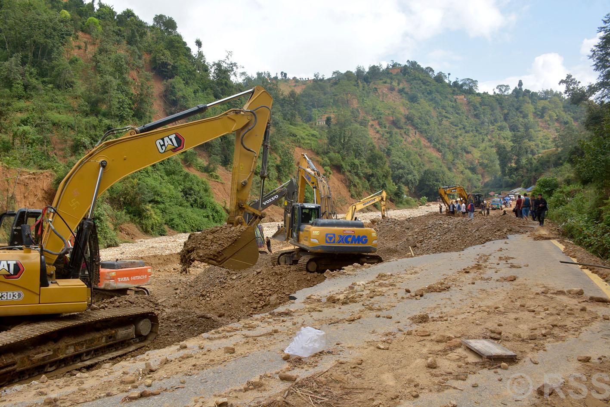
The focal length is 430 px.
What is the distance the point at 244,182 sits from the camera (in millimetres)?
9883

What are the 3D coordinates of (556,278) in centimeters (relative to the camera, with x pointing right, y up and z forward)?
(485, -145, 822)

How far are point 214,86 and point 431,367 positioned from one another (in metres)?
56.0

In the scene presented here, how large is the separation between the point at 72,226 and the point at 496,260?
979 centimetres

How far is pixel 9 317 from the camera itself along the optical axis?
18.9 feet

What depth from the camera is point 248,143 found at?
9969mm

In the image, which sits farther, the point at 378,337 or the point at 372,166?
the point at 372,166

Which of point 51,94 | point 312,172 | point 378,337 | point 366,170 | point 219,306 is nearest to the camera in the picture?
point 378,337

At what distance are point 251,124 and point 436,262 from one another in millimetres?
6263

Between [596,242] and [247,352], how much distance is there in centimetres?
1040

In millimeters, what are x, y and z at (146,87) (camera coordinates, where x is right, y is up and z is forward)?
(-14306, 10468, 38469)

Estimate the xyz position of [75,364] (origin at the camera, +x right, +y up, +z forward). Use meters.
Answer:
(-3.23, -2.26, 6.02)

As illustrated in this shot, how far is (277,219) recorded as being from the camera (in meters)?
39.6

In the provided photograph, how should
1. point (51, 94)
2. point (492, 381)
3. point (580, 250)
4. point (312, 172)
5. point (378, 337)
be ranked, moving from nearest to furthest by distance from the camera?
1. point (492, 381)
2. point (378, 337)
3. point (580, 250)
4. point (312, 172)
5. point (51, 94)

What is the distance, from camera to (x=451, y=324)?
5707 mm

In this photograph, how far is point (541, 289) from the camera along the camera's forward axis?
751 cm

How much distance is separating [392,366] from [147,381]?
2.50m

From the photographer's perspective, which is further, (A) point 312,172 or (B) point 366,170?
(B) point 366,170

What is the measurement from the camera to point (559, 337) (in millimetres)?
4973

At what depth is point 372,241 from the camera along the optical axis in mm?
12320

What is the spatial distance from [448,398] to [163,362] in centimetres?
318

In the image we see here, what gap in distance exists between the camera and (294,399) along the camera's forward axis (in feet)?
12.1

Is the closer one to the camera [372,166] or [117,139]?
[117,139]
